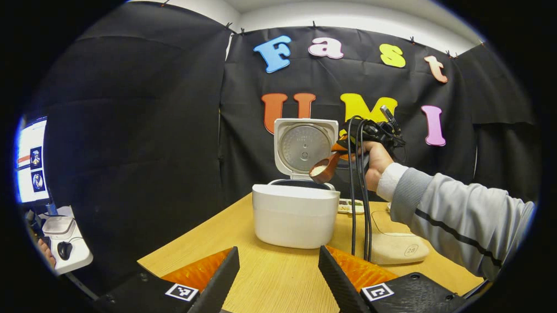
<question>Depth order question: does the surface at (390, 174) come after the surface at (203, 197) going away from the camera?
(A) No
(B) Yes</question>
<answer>(A)</answer>
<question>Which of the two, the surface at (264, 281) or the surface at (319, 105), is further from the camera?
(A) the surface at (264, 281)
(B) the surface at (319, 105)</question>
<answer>(B)</answer>
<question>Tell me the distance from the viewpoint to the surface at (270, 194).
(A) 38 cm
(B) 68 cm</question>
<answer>(A)</answer>
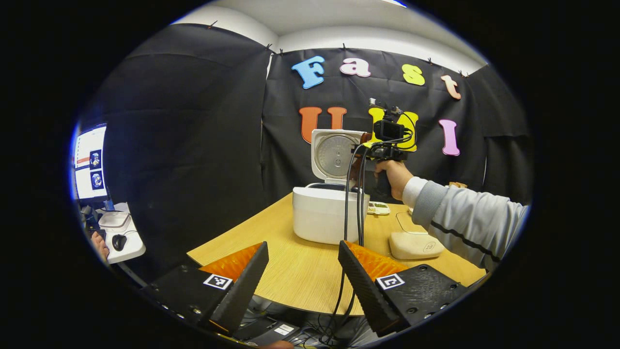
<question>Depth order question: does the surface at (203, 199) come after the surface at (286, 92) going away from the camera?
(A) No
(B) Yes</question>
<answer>(A)</answer>
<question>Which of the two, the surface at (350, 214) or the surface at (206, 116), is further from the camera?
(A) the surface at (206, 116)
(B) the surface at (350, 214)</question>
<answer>(A)</answer>
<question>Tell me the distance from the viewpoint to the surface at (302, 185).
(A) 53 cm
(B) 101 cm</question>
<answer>(B)</answer>
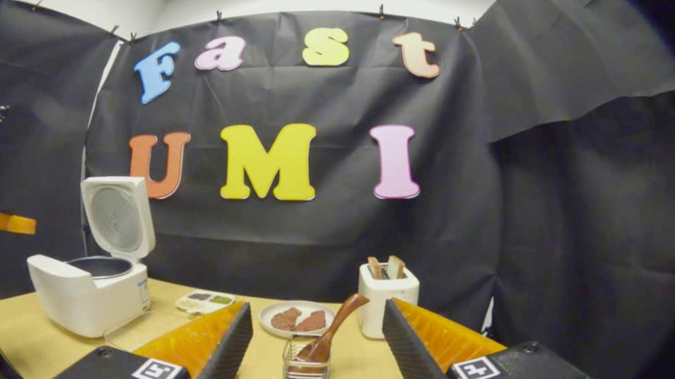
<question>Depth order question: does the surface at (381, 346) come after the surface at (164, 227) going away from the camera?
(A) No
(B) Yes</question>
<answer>(A)</answer>
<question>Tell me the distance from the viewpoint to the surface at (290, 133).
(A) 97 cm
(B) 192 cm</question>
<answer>(A)</answer>
